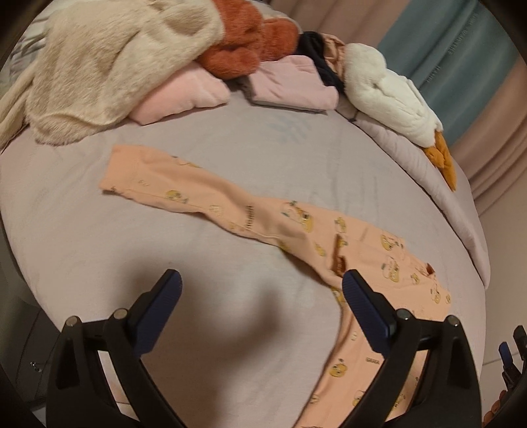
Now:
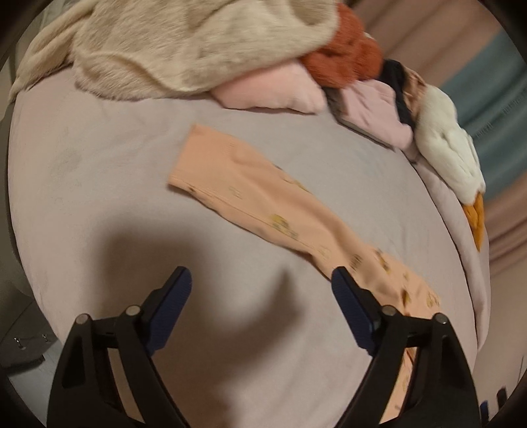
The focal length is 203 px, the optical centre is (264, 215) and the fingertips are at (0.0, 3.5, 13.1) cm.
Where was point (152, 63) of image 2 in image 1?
[82, 111]
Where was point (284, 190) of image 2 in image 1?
[178, 171]
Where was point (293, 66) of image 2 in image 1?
[187, 73]
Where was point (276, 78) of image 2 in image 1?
[172, 89]
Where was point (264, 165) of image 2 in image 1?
[164, 159]
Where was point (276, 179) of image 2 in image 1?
[173, 166]
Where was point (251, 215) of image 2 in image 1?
[153, 194]
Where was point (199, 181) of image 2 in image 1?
[118, 183]
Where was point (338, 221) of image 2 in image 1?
[226, 183]
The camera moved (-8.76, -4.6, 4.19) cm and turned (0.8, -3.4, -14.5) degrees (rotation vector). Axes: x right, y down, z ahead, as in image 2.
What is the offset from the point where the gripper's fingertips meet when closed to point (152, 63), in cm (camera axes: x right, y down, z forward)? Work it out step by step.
In image 1: (82, 111)
Lens distortion: too large to triangulate
Depth by eye ≈ 14.7 cm
Right of the camera ≈ -12.0 cm
Down from the camera ≈ -16.5 cm
From the fingertips = (right, down, depth) − fingertips = (-12.0, -16.5, 14.7) − (0.0, 3.5, 13.1) = (-12.0, -20.0, 1.6) cm
Between the fingers? no
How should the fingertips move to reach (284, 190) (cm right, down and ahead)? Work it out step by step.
In image 1: (178, 171)
Lens distortion: too large to triangulate
Depth by eye ≈ 17.7 cm
Right of the camera = (x − centre x) × depth ÷ focal length = (284 − 264) × 17.7 ÷ 203 = 1.7 cm
Down from the camera = (y − centre y) × depth ÷ focal length = (190 − 215) × 17.7 ÷ 203 = -2.2 cm
From the fingertips = (right, down, depth) − fingertips = (1.7, -2.2, 17.7) − (0.0, 3.5, 13.1) = (1.7, -5.7, 4.6) cm
Between the fingers? no
